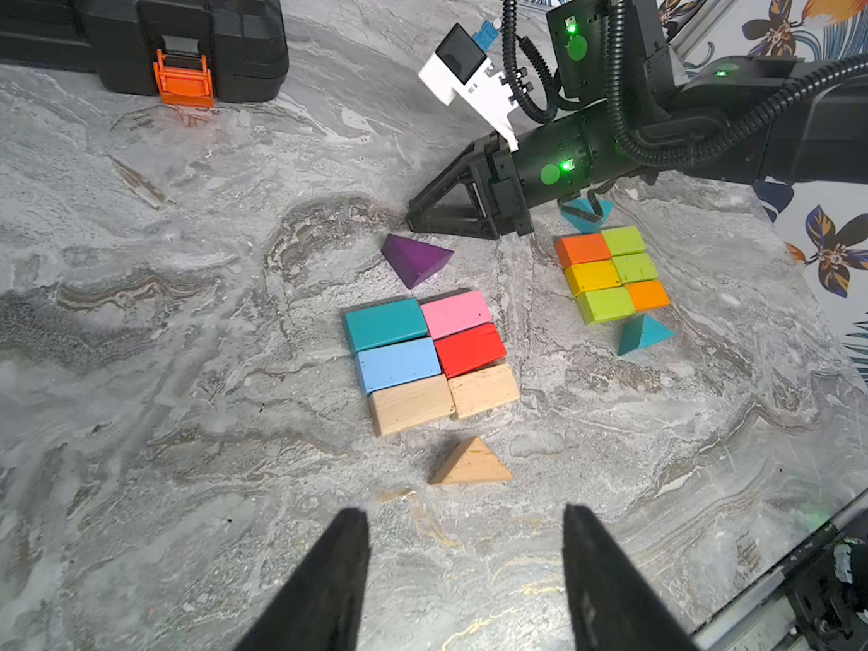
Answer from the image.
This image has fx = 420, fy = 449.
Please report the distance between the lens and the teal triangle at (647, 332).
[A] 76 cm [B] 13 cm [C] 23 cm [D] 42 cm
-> [D] 42 cm
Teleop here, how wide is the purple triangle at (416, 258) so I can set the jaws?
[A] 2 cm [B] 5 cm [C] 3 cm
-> [B] 5 cm
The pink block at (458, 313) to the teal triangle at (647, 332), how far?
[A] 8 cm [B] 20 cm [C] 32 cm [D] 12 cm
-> [B] 20 cm
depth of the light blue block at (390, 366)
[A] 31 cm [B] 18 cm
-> [A] 31 cm
